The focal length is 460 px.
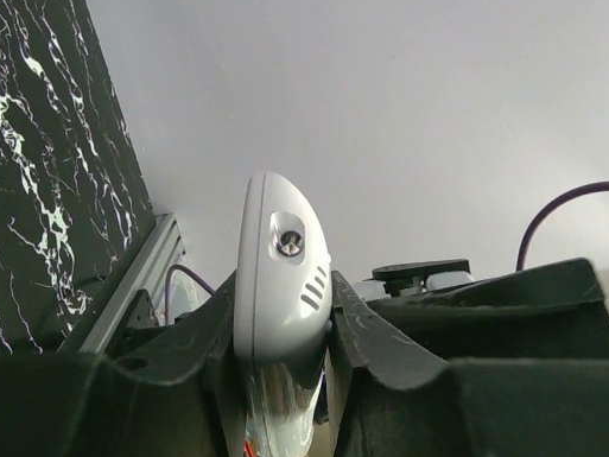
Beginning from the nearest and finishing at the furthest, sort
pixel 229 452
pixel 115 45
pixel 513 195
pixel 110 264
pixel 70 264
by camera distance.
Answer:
pixel 229 452 < pixel 70 264 < pixel 110 264 < pixel 115 45 < pixel 513 195

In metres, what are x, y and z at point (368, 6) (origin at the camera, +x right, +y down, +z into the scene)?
(0.091, -0.315, 0.649)

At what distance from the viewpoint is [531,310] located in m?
0.210

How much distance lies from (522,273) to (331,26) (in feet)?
1.780

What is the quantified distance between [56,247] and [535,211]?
0.742 metres

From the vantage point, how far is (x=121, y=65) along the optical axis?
0.667 meters

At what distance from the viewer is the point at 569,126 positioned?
2.425 ft

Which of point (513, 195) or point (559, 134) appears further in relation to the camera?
point (513, 195)

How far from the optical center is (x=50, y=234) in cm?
42.5

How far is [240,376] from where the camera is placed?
3.52 inches

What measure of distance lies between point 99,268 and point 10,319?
159mm

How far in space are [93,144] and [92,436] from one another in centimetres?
56.8

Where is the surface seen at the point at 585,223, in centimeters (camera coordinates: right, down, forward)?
(49.6, -0.9, 82.3)

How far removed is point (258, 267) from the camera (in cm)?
9.0

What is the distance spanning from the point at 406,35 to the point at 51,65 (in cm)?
47.2

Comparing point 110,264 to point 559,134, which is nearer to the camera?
point 110,264

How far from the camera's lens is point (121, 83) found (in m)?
0.677

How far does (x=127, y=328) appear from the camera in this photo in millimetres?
523

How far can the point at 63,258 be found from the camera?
44.0 centimetres

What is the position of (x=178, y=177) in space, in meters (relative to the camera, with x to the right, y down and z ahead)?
(-0.207, -0.084, 0.755)

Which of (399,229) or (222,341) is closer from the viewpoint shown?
(222,341)

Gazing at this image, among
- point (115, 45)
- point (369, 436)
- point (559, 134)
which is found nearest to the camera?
point (369, 436)

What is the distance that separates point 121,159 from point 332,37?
0.346 meters
